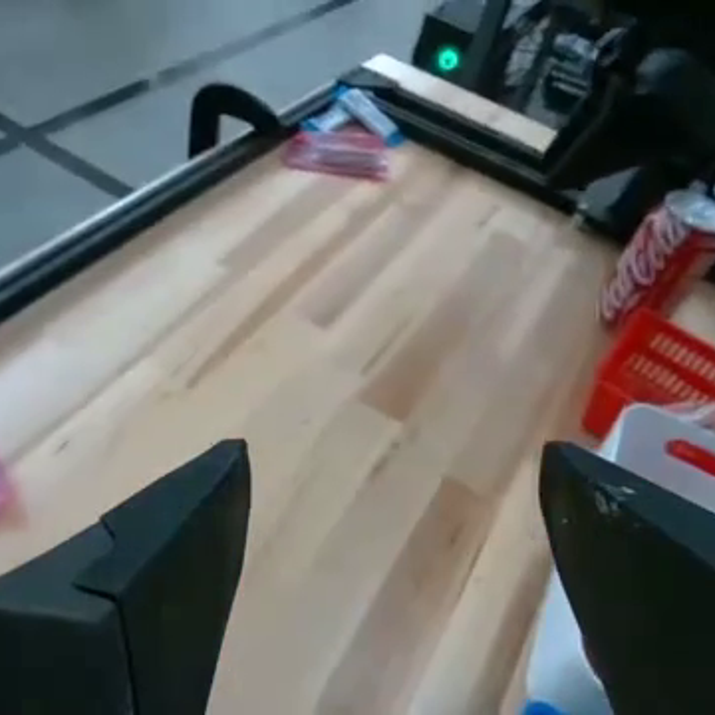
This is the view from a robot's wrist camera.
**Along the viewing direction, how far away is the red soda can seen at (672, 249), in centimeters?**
50.8 cm

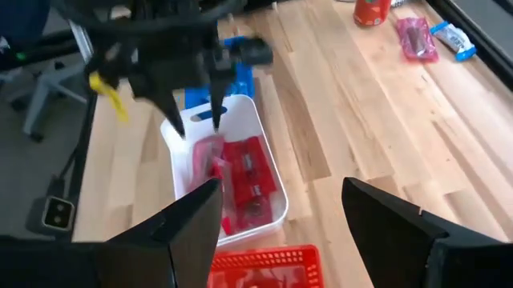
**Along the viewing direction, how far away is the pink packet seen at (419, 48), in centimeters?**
47.9 cm

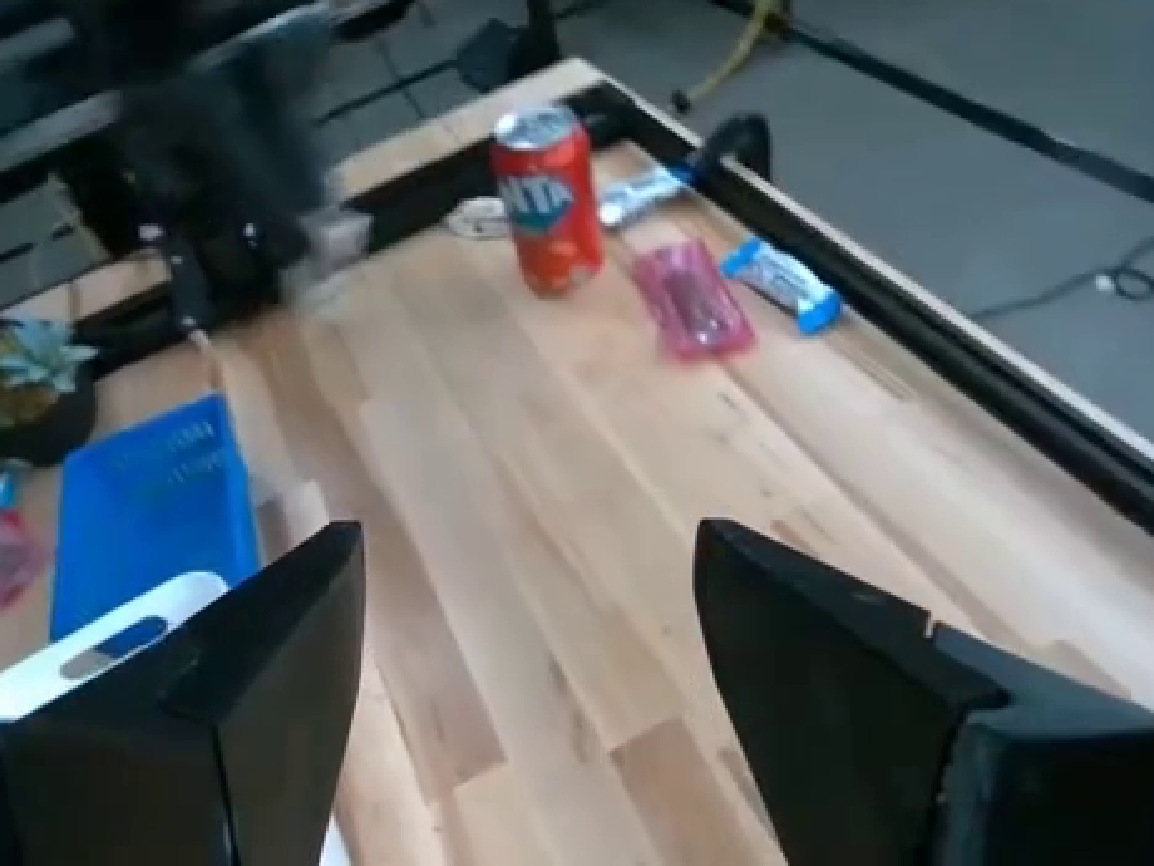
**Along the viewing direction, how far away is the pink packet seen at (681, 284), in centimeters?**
57.2 cm

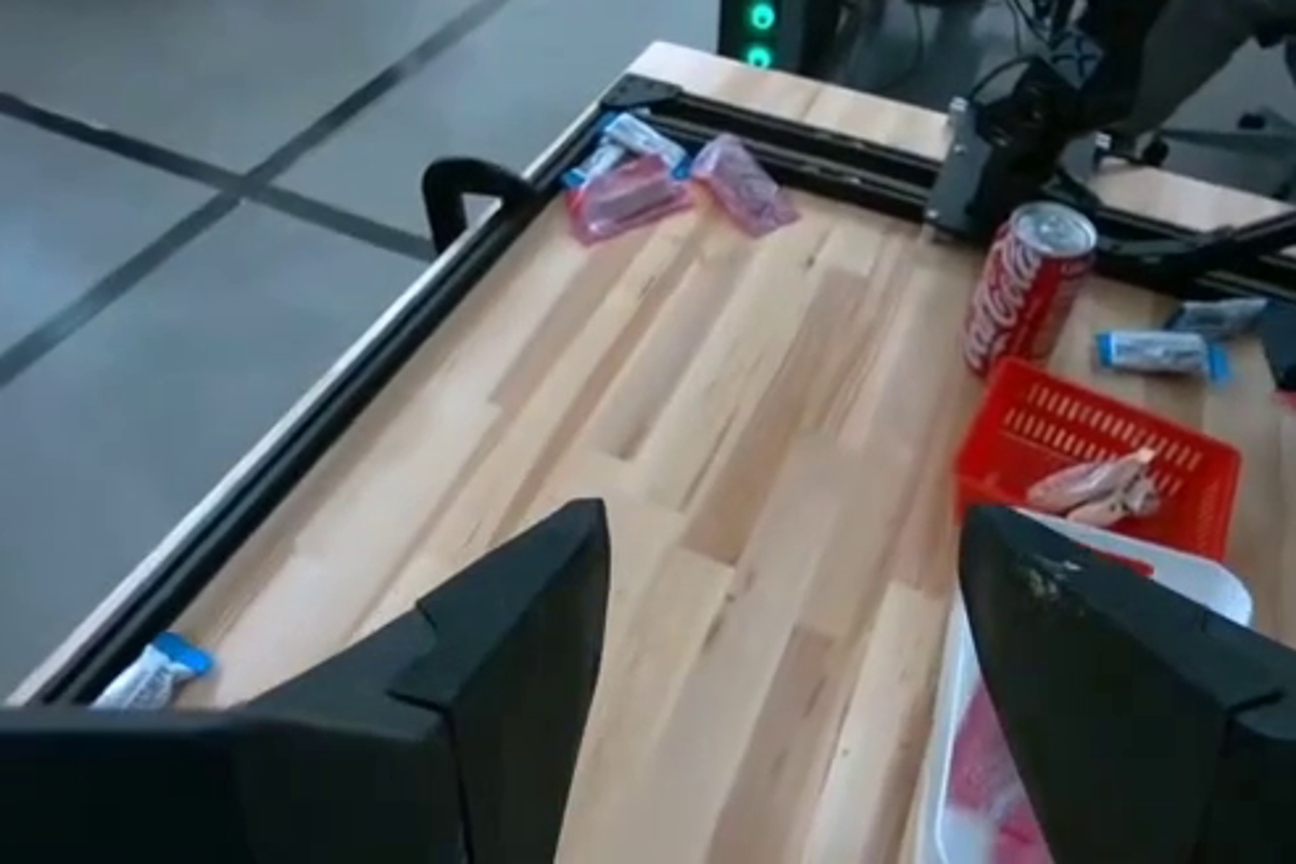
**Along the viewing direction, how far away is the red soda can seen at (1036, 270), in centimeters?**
53.8 cm

